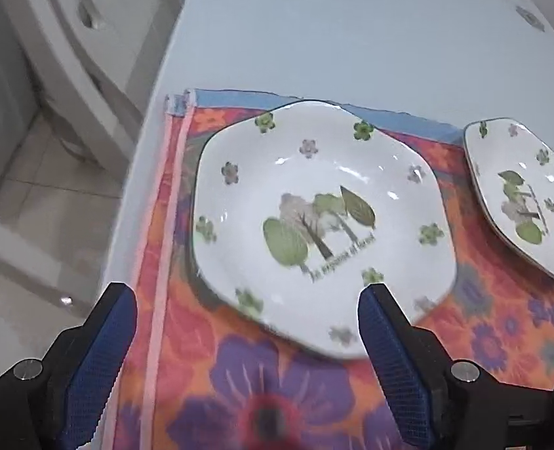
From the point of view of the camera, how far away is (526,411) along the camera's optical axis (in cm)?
7.0

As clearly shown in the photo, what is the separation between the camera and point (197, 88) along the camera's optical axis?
1.137 feet

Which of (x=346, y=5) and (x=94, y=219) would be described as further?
(x=94, y=219)

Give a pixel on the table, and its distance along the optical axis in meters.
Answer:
[315, 11], 0.456 meters

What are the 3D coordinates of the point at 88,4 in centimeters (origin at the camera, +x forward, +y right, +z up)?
(34.0, -19.4, 22.7)

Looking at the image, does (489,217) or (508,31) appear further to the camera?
(508,31)

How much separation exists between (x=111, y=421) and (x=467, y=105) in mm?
471

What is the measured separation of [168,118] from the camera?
0.32 metres

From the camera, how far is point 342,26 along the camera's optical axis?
17.70 inches

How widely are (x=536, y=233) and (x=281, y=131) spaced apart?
272 millimetres

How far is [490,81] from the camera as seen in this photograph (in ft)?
1.56

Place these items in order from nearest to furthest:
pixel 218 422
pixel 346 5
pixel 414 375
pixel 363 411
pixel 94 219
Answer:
pixel 414 375 < pixel 218 422 < pixel 363 411 < pixel 346 5 < pixel 94 219

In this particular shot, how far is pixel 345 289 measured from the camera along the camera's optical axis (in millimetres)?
274

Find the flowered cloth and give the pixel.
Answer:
[249, 437]

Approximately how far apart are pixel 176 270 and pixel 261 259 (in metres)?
0.06

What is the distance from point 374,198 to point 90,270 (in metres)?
0.89

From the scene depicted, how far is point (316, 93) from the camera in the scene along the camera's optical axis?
0.37 metres

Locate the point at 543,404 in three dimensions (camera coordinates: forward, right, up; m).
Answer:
(0.071, 0.061, -0.042)

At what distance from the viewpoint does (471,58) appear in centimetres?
49.4
